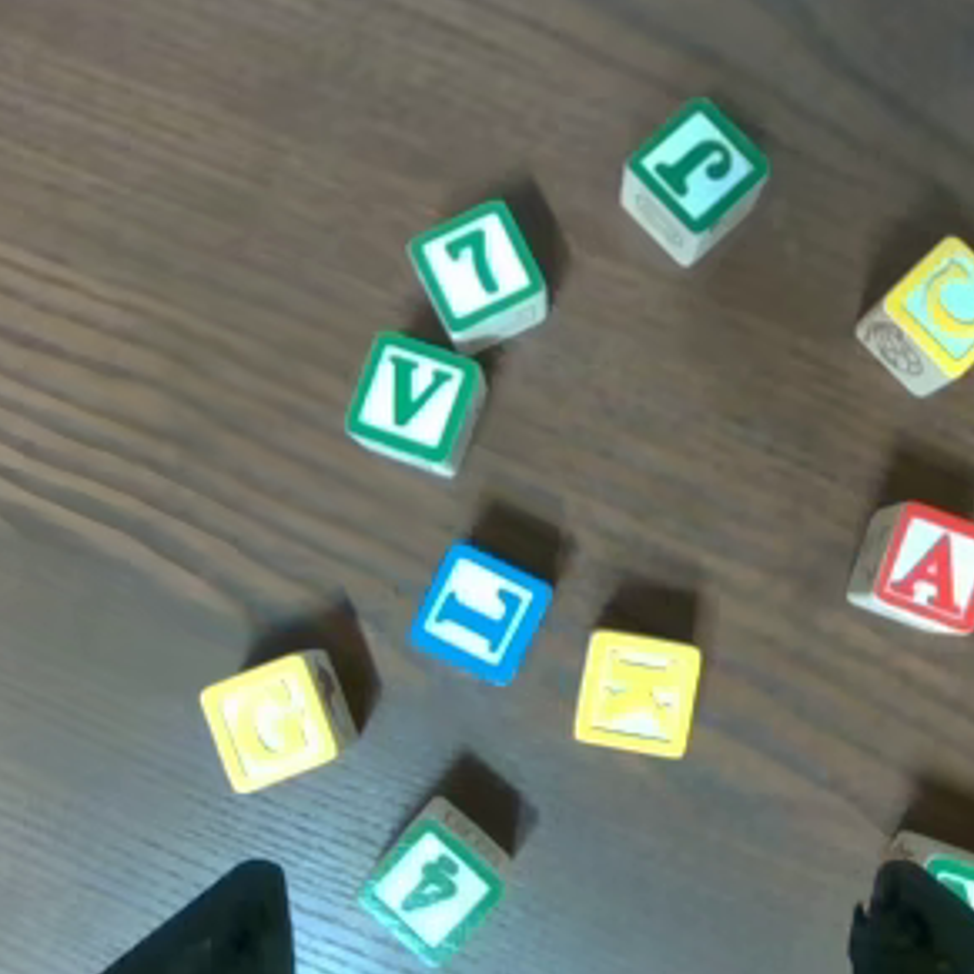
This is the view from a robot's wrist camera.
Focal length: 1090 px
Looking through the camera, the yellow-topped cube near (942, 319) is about 29.9 cm away.
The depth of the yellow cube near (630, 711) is 29.3 cm.
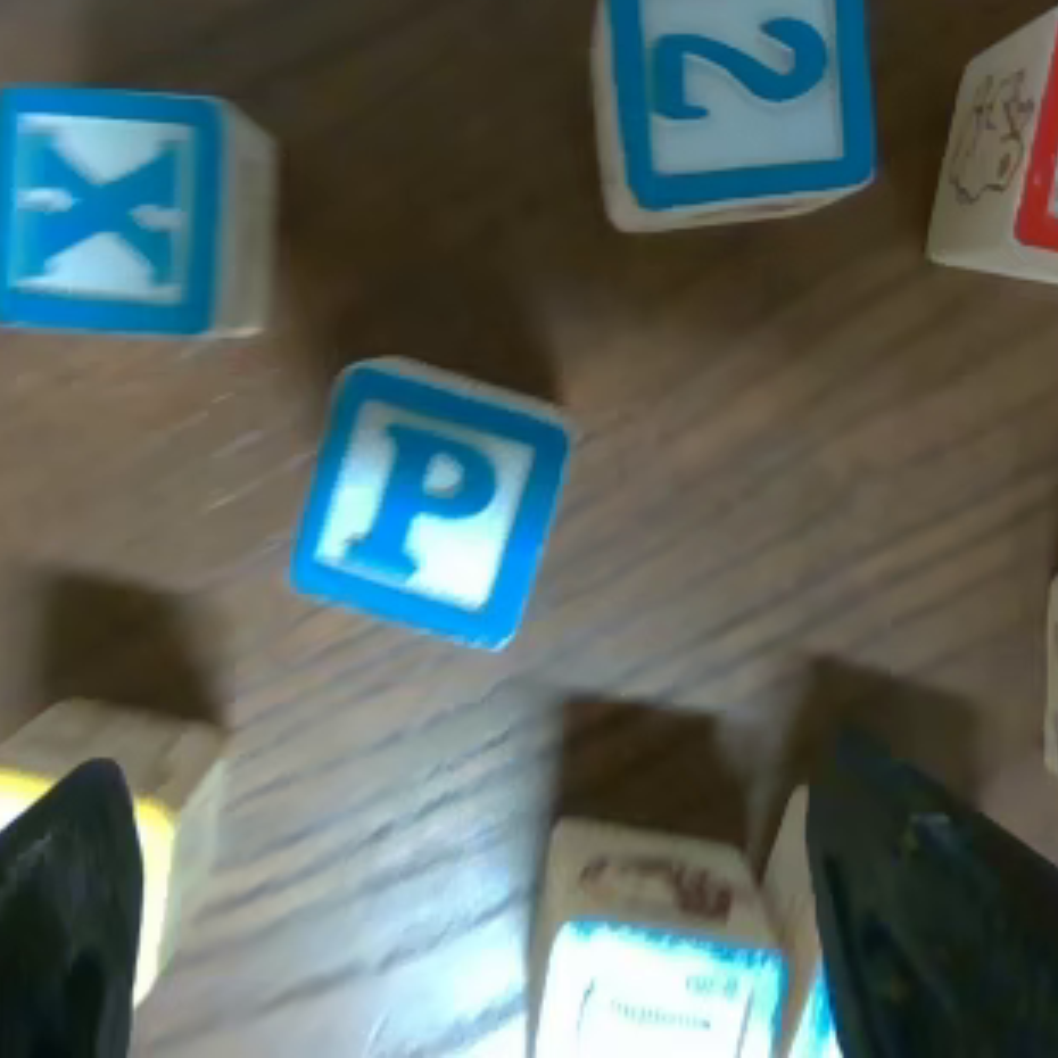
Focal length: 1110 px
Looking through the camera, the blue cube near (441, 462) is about 13.9 cm away.
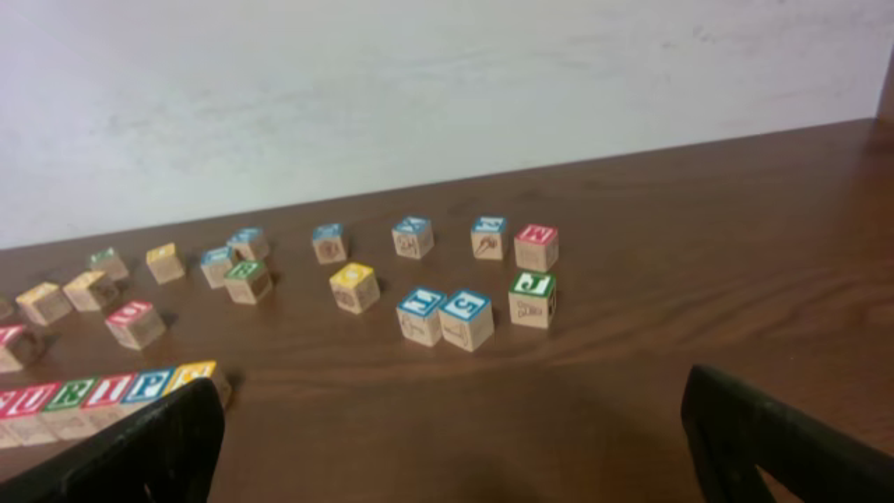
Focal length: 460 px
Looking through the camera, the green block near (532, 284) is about 34.6 cm away.
